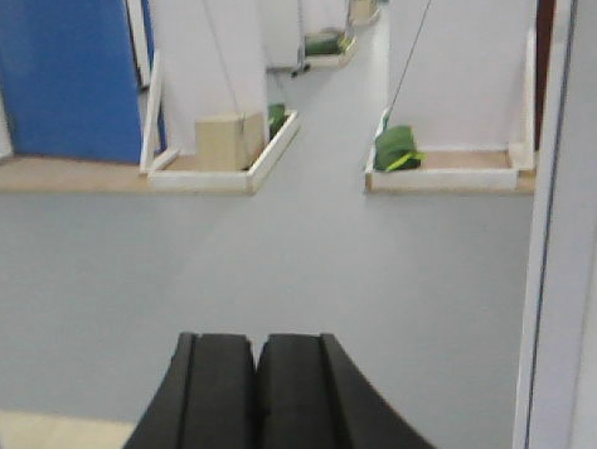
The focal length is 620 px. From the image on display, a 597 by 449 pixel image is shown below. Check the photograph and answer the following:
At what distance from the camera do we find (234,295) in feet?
6.413

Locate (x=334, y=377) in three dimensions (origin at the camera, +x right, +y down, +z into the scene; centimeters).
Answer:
(0.5, 2.3, 9.5)

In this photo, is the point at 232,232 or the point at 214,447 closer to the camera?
the point at 214,447

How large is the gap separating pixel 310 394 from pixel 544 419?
1.847ft

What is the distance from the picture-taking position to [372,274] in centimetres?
203.2

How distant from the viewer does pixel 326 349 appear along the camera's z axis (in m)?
0.105

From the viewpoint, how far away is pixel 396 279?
199.9 cm

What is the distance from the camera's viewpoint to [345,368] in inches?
3.95

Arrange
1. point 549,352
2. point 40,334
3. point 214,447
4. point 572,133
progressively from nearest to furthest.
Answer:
point 214,447
point 572,133
point 549,352
point 40,334

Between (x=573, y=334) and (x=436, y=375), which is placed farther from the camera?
(x=436, y=375)

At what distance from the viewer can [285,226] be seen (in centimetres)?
241.1

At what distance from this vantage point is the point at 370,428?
0.273 feet

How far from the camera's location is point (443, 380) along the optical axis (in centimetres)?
154.1

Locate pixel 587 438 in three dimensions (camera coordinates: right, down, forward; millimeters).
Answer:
(265, 197, 603)

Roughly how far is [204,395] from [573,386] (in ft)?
1.831

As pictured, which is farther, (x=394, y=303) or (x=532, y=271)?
(x=394, y=303)

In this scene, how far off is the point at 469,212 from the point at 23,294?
1640 mm

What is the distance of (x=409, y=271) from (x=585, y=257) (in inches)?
60.49

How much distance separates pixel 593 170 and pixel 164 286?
170.1 centimetres

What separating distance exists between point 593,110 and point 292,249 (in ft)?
5.874

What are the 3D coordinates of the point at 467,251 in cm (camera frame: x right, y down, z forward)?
(56.3, 9.1, 213.6)

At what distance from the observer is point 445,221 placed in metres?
2.359

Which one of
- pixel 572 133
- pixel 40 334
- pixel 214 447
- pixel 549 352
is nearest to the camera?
pixel 214 447
